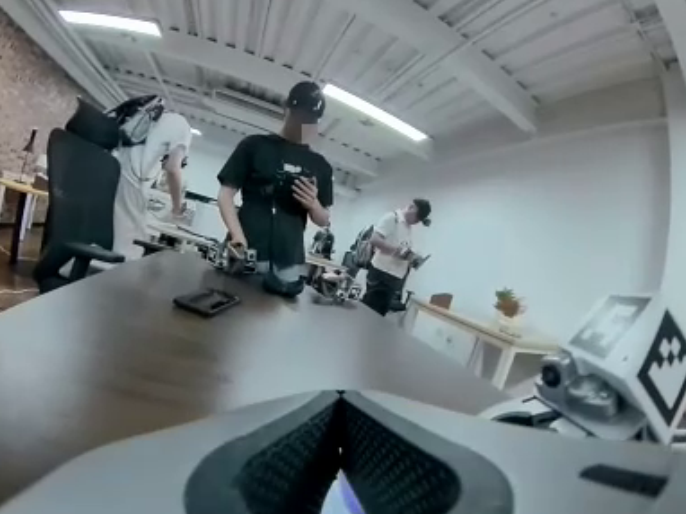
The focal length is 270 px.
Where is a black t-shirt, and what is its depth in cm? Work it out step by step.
Location: (277, 200)
Opposite edges: (219, 172), (305, 213)
Size in pixels = √((305 - 219)² + (213 - 172)²) = 95 px
Real size ≈ 39.7 cm
Depth = focal length × real size / size in pixels = 270 × 39.7 / 95 = 112.8 cm
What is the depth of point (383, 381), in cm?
40.1
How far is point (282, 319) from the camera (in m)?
0.570
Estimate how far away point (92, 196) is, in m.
0.948
